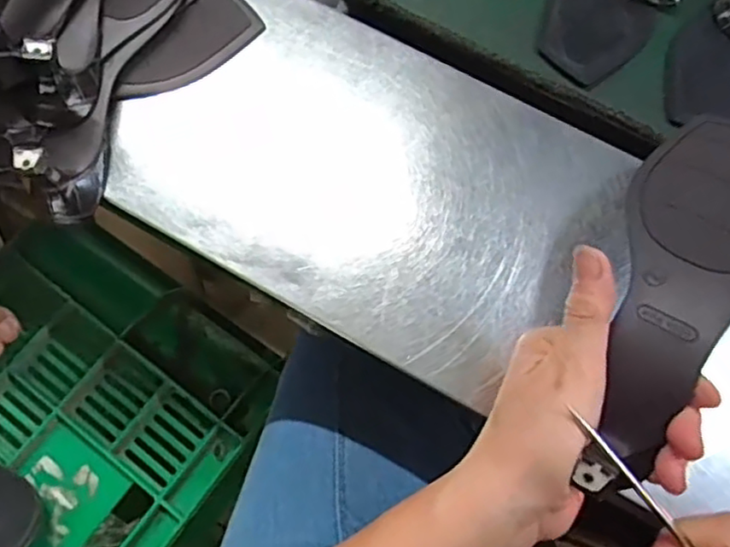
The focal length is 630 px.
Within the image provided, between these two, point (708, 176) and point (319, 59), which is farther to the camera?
point (319, 59)

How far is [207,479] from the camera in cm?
56.3

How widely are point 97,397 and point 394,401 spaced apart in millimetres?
287

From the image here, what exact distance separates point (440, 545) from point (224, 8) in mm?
365

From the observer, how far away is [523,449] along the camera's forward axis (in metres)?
0.271

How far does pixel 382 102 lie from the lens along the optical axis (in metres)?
0.419

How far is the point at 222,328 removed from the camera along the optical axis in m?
0.647

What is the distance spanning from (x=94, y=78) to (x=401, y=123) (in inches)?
7.75

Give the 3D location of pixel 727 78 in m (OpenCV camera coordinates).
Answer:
(0.266, -0.143, 0.445)

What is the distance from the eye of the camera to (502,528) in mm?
274

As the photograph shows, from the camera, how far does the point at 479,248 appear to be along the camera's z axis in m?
0.388

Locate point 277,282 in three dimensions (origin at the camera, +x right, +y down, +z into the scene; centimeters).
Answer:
(-5.2, 0.4, 38.1)

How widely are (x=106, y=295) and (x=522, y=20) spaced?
479 millimetres

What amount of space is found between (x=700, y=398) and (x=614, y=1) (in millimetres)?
329

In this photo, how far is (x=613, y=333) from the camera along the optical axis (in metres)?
0.286

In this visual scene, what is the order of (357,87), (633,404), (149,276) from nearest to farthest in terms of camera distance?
1. (633,404)
2. (357,87)
3. (149,276)

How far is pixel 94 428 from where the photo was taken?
0.580 meters

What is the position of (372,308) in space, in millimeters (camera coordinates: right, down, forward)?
(5, 20, 376)

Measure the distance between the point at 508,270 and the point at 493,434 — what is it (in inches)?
5.07

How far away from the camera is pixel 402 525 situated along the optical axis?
27.9cm

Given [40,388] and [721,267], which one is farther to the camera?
[40,388]

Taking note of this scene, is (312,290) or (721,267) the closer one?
(721,267)

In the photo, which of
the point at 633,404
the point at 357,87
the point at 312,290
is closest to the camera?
the point at 633,404
